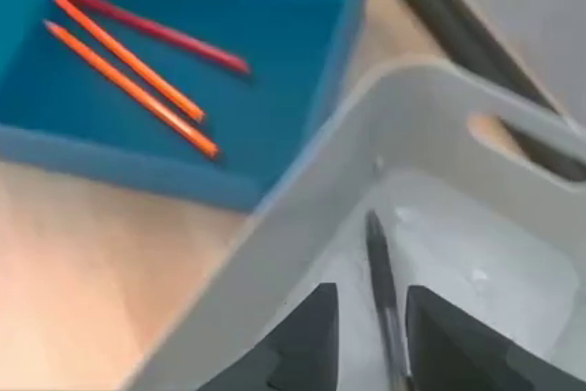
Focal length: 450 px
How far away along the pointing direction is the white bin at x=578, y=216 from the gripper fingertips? 103 mm.
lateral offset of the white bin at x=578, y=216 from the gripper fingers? Right by 106 mm.
